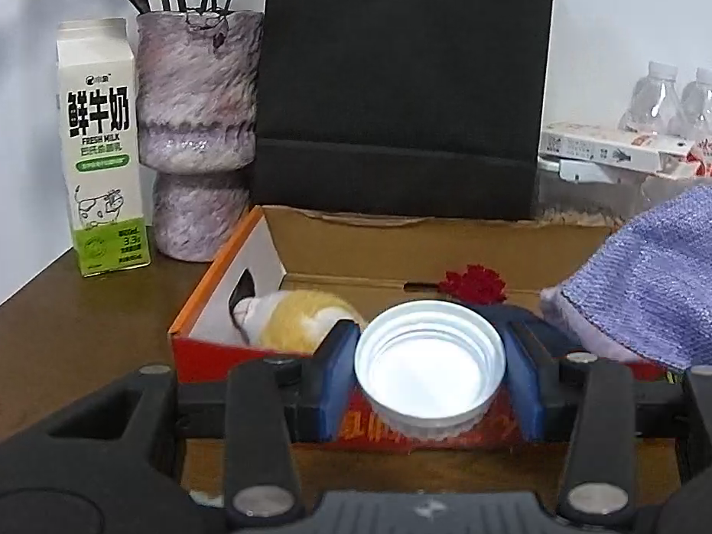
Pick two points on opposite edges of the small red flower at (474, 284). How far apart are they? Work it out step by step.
Real span ≈ 5.7 cm
Opposite edges: (438, 284), (505, 284)
Span in pixels = 505 − 438 = 67 px
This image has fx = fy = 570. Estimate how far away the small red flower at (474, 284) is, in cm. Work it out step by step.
Depth = focal length × real span / span in pixels = 570 × 5.7 / 67 = 48.5 cm
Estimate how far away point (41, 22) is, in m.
0.56
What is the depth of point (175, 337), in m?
0.27
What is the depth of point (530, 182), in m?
0.51
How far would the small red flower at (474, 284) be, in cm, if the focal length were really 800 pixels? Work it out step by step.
Depth = focal length × real span / span in pixels = 800 × 5.7 / 67 = 68.1 cm
